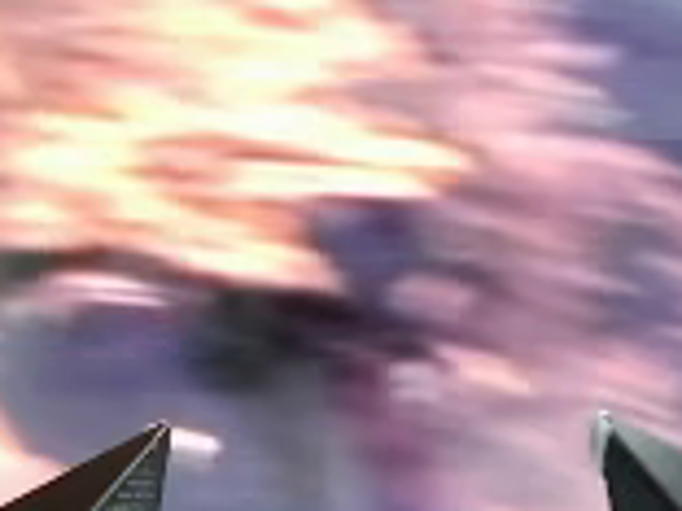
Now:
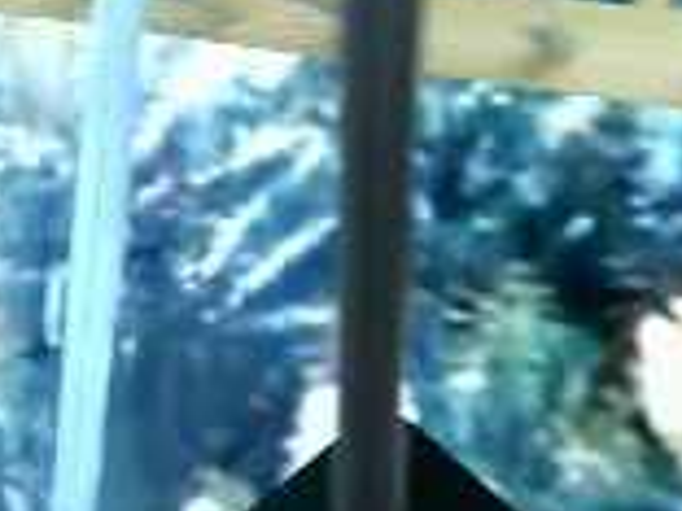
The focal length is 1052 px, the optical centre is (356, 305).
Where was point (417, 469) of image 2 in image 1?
on the gripper
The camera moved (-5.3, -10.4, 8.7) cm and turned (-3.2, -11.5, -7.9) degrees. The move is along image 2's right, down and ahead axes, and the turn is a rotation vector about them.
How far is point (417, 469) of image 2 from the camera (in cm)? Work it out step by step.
Match in image 1: it moves with the camera, so can't triangulate
Depth by eye ≈ 14.8 cm
